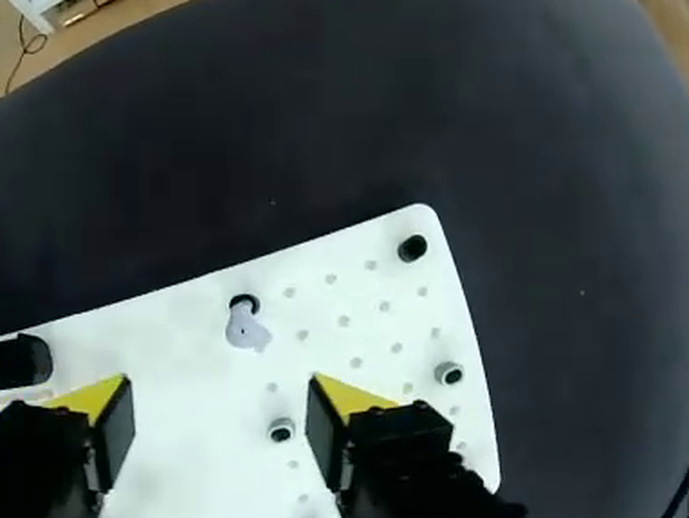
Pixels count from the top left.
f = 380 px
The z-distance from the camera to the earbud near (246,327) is 13.6 cm.
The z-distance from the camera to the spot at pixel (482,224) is 19.0 cm.
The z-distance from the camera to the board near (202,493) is 15.4 cm.
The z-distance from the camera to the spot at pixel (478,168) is 19.5 cm.
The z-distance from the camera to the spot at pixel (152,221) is 17.8 cm.
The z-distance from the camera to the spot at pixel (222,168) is 18.5 cm.
